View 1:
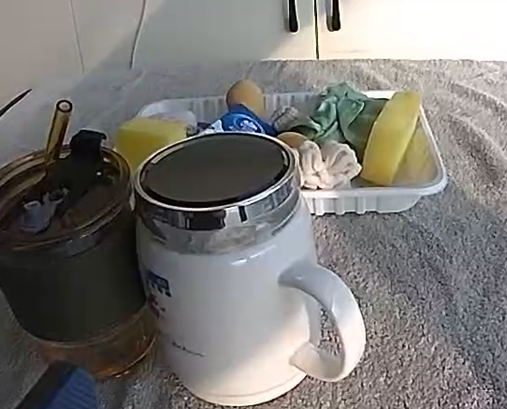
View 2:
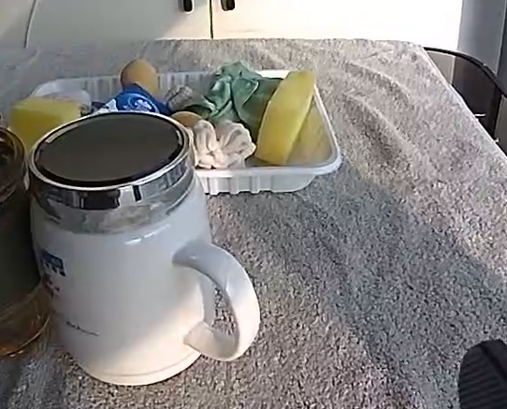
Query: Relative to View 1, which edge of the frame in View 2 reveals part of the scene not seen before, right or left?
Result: right
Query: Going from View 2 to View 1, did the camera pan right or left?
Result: left
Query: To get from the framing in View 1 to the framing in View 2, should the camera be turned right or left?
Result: right
